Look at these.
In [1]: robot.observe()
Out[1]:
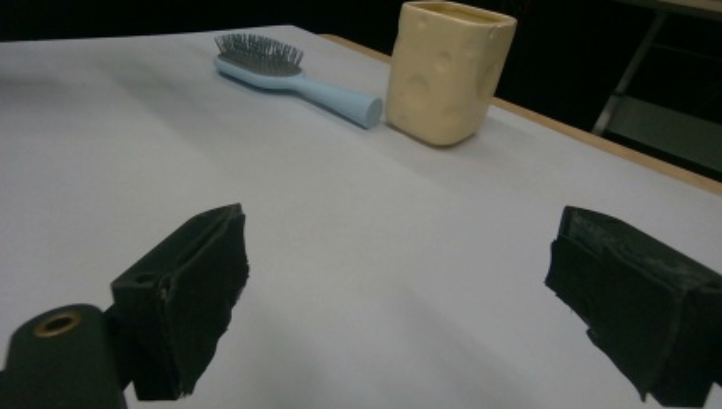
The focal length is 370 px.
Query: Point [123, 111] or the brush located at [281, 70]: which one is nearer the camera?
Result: Point [123, 111]
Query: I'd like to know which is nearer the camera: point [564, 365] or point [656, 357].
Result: Point [656, 357]
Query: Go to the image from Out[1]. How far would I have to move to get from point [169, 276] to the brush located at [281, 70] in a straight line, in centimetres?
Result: Around 37.7 cm
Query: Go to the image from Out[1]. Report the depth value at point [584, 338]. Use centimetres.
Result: Around 19.3 cm
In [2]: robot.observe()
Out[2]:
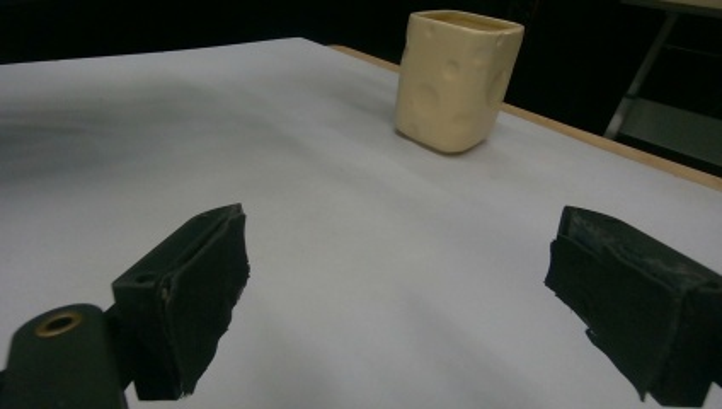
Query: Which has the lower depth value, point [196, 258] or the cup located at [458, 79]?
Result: Point [196, 258]
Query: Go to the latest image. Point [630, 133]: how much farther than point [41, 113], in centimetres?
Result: Around 116.3 cm
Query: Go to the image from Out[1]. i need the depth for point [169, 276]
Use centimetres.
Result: Around 6.2 cm
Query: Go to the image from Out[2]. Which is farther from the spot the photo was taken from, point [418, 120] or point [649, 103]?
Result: Point [649, 103]
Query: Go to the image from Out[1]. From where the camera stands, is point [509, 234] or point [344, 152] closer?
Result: Point [509, 234]
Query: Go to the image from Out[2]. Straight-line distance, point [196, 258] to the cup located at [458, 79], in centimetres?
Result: Around 28.3 cm
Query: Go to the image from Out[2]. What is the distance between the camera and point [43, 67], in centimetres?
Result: Around 44.4 cm
